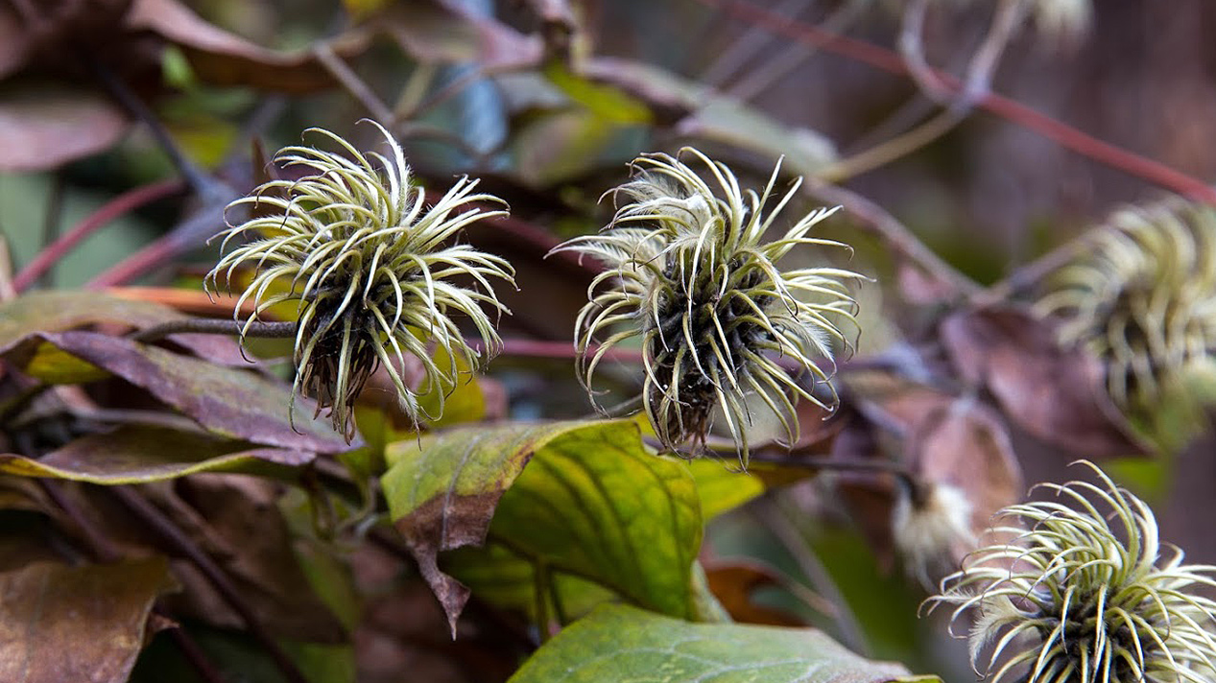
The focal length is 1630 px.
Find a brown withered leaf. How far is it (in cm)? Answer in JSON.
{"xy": [1038, 381], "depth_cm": 34.4}
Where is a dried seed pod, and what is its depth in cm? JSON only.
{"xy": [1095, 623], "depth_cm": 21.0}
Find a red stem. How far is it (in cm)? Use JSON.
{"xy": [266, 646], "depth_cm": 25.9}
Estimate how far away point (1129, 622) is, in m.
0.208
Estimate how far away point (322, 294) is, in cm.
20.4
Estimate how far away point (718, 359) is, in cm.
21.1
